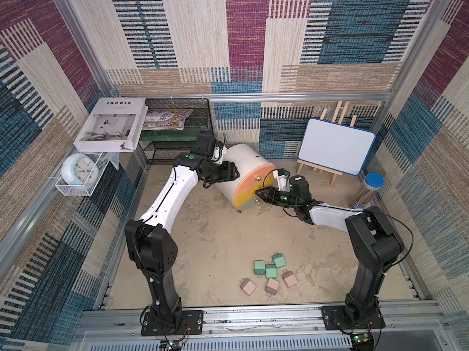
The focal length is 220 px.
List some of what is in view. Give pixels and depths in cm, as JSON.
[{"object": "green plug cube one", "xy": [279, 261], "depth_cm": 86.5}, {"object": "green plug cube two", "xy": [259, 268], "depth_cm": 84.3}, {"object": "blue lid pencil canister", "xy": [373, 181], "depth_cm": 87.6}, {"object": "white magazine book", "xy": [113, 124], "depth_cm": 76.2}, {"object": "green plug cube three", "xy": [270, 269], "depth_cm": 84.6}, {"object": "white board on easel", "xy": [345, 149], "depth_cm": 98.9}]
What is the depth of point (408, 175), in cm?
90.2
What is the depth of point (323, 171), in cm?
110.1
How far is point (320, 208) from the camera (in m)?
0.696
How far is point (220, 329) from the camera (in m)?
0.736
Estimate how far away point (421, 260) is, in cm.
84.6
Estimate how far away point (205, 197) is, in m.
1.083
